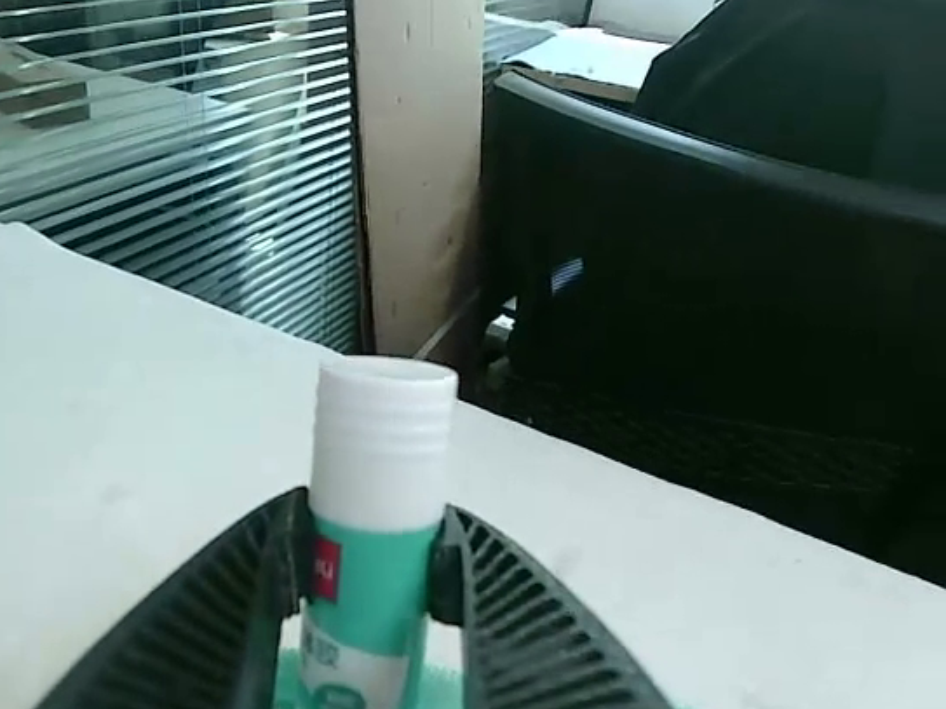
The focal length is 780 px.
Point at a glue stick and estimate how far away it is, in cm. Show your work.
Pixel: (351, 626)
Edges: (314, 583), (423, 593)
Size in pixels = sqrt((423 - 314)^2 + (593 - 583)^2) = 109 px
Real size: about 1.9 cm
Distance from the camera = focal length * real size / size in pixels = 780 * 1.9 / 109 = 13.6 cm
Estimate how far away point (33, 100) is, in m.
0.80
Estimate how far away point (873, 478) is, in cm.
62.9
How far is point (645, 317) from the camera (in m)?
0.64
